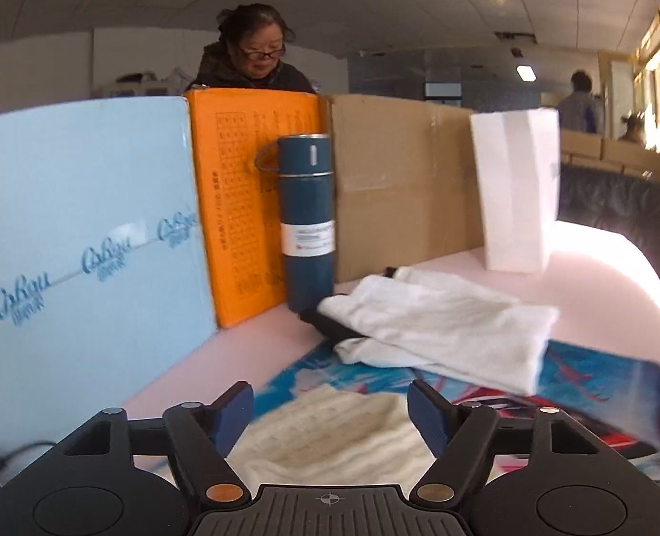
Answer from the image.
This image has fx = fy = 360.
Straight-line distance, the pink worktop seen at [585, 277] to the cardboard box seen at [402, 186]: 0.362 m.
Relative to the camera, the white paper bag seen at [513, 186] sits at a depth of 0.503 m.
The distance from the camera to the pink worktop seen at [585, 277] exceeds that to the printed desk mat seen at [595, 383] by 0.243 m.
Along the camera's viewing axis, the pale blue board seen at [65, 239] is 0.229 m out.
